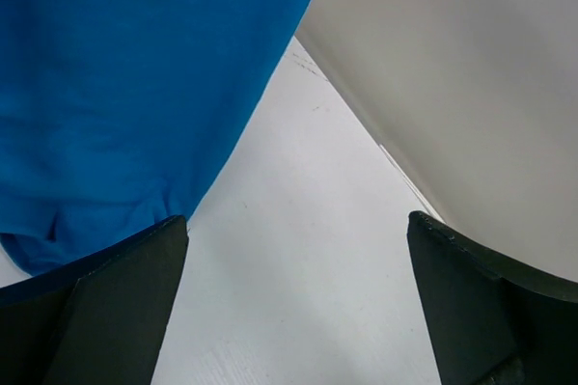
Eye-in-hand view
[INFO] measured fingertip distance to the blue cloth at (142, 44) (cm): 22.0
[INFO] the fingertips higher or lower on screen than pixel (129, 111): lower
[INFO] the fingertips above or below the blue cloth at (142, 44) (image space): below
